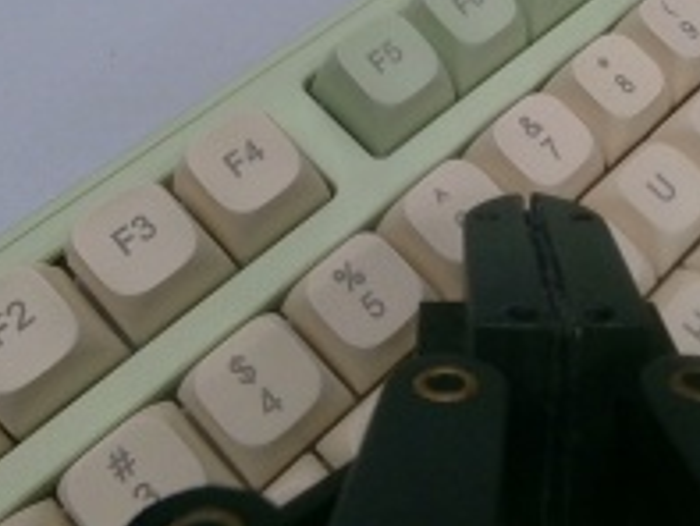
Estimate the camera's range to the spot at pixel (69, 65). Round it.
0.18 metres, roughly.
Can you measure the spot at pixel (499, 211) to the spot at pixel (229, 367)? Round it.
approx 0.04 metres
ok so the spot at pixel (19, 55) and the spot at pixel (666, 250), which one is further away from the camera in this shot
It would be the spot at pixel (19, 55).
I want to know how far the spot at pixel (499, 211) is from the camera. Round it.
Roughly 0.11 metres from the viewpoint.
